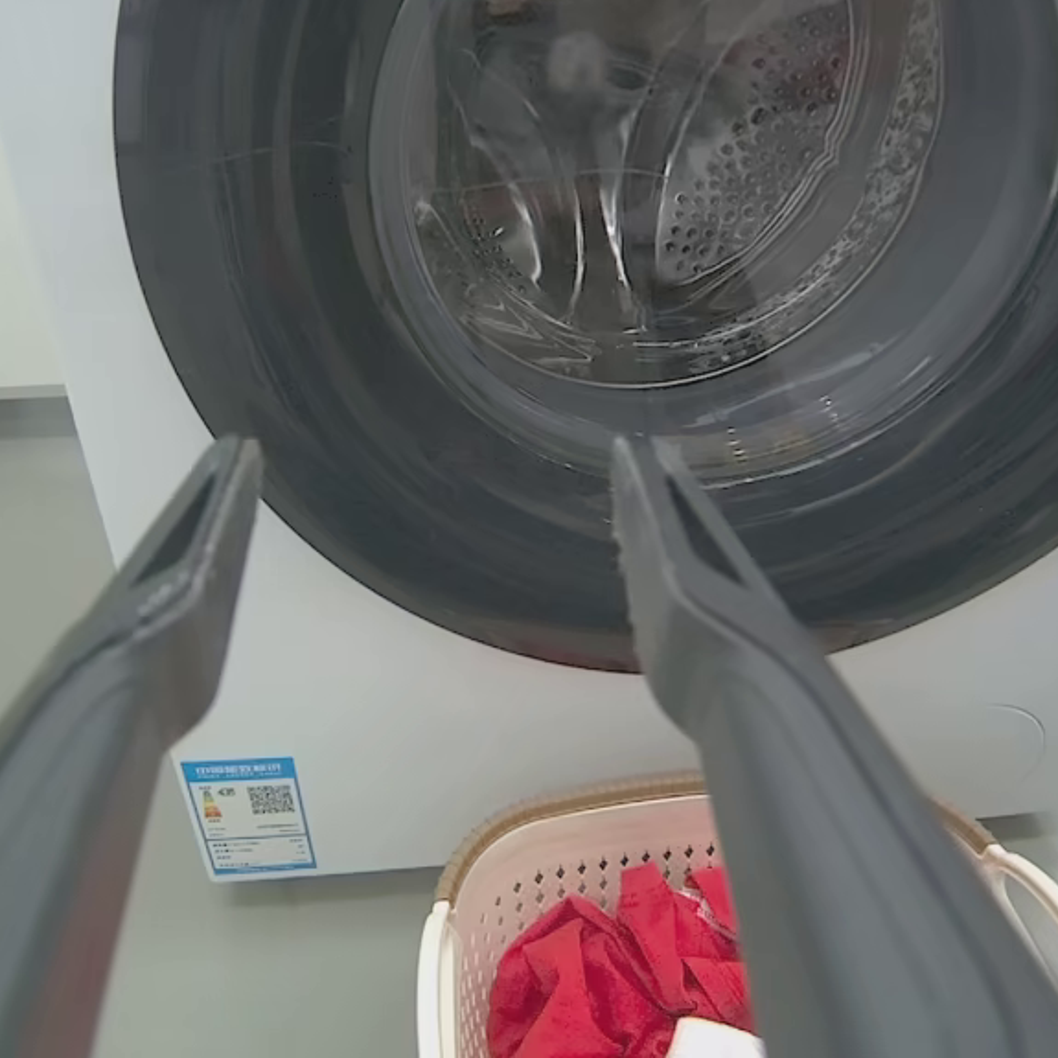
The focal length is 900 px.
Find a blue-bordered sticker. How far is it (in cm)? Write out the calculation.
Location: (243, 788)
Endpoints: (197, 827), (303, 804)
Apparent span = √((303 − 197)² + (827 − 804)²) = 108 px
Physical span ≈ 7.1 cm
Depth = focal length × physical span / apparent span = 900 × 7.1 / 108 = 59.2 cm
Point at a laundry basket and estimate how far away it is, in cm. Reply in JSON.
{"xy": [562, 849], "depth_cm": 50.0}
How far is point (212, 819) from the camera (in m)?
0.560
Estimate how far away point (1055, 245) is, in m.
0.391
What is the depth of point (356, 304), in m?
0.391
